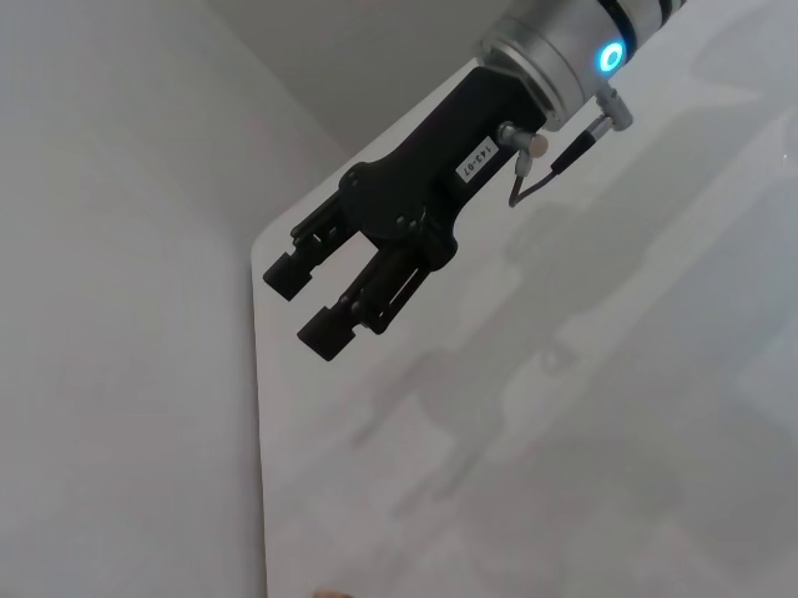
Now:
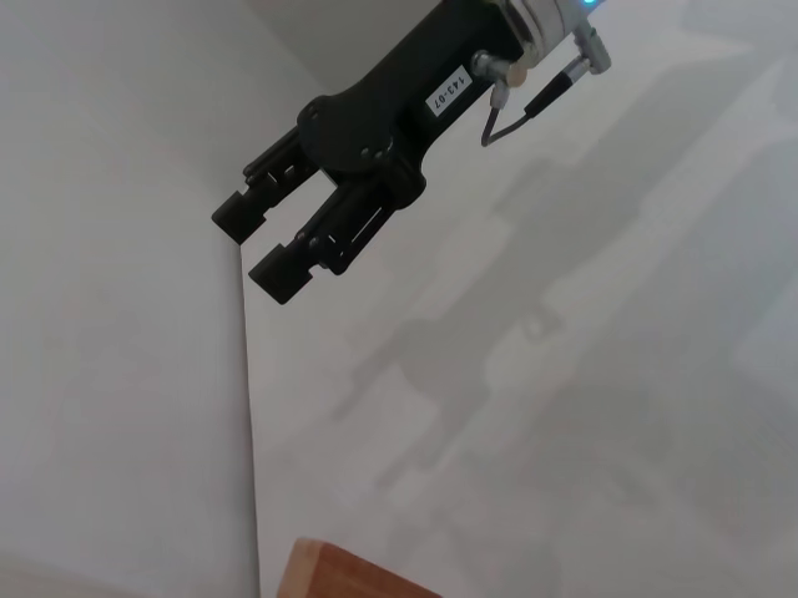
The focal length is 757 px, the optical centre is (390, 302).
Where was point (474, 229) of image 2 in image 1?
[495, 278]
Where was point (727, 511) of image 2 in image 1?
[755, 555]
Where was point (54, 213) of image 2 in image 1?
[89, 270]
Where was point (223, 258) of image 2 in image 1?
[248, 307]
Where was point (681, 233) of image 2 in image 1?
[699, 282]
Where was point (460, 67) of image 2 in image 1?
[487, 138]
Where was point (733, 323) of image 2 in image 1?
[754, 370]
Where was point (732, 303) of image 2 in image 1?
[752, 350]
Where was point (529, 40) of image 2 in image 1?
[550, 109]
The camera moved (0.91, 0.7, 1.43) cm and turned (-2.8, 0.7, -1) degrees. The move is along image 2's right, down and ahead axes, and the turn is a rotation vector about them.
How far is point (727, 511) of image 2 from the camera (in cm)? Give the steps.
In image 1: (755, 555)
Lens distortion: small
Without the rotation = (755, 555) rotated by (2.8, -0.7, 1) degrees = (734, 519)
Disparity in y = 519 − 511 = 8 px, too small to triangulate
Estimated depth ≈ 28.5 cm
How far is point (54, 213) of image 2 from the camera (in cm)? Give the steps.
In image 1: (89, 270)
Lens distortion: small
Without the rotation = (89, 270) rotated by (2.8, -0.7, 1) degrees = (78, 227)
Disparity in x = 78 − 54 = 24 px
Pixels from centre = 78 − 390 = -312 px
Depth = (focal length × move right − pixels from centre × move ahead) ÷ disparity = (757 × 0.91 − (-312) × 1.43) ÷ 24 = (688.87 − (-446.16)) ÷ 24 = 1135.03 ÷ 24 = 47.3 cm
